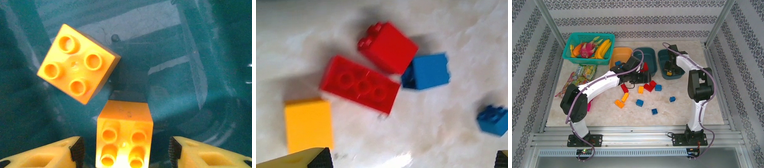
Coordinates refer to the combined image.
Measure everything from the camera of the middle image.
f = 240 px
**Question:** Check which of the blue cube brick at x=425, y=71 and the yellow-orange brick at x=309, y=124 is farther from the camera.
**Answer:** The blue cube brick is farther.

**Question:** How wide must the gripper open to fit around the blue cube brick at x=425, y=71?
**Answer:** Looks like 1.7in.

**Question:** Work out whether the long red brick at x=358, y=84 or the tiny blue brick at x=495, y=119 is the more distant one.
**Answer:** It's the tiny blue brick.

